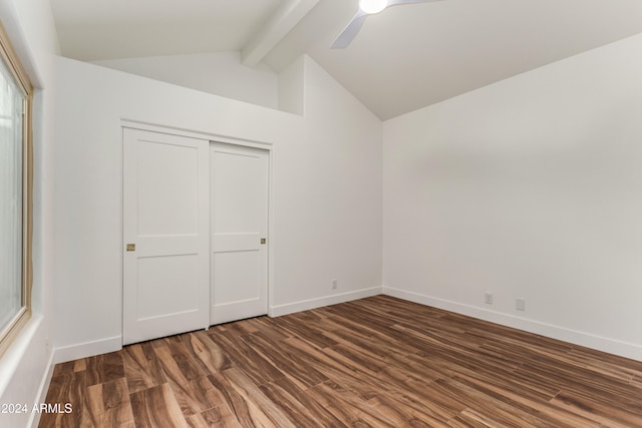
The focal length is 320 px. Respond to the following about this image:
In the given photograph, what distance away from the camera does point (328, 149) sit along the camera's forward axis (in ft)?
14.3

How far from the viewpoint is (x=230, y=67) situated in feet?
14.0

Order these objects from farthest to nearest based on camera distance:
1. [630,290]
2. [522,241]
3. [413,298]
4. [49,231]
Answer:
[413,298] > [522,241] > [630,290] > [49,231]

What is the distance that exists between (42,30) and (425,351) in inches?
146

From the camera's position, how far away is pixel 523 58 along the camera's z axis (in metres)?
3.24

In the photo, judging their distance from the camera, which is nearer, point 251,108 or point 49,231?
point 49,231

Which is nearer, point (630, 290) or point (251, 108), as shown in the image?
point (630, 290)

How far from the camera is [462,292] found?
156 inches

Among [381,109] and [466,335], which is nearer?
[466,335]

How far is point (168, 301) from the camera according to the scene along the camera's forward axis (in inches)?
124

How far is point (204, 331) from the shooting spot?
10.8 ft

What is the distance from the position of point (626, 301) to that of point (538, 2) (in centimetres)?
267

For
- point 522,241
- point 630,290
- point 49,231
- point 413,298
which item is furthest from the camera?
point 413,298

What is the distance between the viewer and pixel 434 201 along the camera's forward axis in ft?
14.1

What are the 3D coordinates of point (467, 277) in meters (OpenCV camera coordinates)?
(1.80, 0.77, 3.91)

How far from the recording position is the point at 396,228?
479 centimetres

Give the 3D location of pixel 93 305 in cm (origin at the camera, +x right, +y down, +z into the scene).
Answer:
(-193, 77, 271)

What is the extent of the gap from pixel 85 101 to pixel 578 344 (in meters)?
4.92

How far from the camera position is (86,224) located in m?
2.69

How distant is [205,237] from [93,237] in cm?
97

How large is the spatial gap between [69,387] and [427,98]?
463 cm

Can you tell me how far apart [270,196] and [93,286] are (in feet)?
6.36

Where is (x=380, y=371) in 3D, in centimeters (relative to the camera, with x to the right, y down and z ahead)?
(46, 122, 247)
